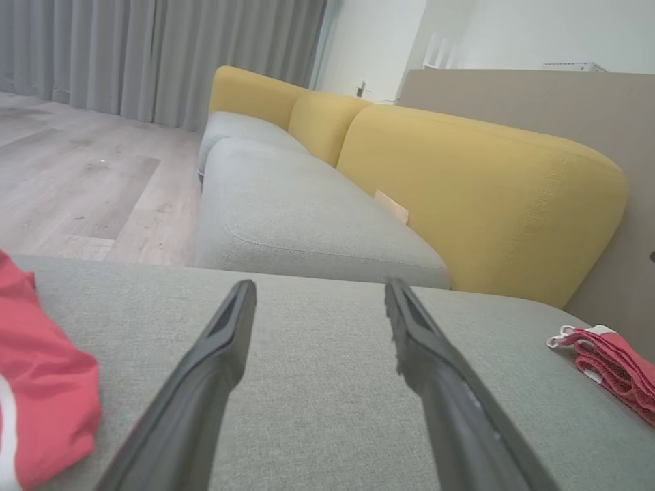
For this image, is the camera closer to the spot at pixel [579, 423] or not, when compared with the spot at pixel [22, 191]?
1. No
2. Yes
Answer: 2. Yes
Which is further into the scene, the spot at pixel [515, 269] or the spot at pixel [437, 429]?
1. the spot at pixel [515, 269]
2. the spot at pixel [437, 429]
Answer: 1. the spot at pixel [515, 269]
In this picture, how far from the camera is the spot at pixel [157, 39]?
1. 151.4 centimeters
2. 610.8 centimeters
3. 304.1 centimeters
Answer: 3. 304.1 centimeters
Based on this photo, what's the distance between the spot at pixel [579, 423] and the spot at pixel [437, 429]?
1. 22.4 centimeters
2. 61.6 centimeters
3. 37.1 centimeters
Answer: 3. 37.1 centimeters
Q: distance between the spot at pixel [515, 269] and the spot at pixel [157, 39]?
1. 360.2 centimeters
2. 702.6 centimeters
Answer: 1. 360.2 centimeters
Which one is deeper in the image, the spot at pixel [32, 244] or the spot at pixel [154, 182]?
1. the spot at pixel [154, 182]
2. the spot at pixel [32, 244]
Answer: 1. the spot at pixel [154, 182]
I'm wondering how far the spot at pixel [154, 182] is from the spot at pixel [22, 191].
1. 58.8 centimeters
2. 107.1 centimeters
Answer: 1. 58.8 centimeters
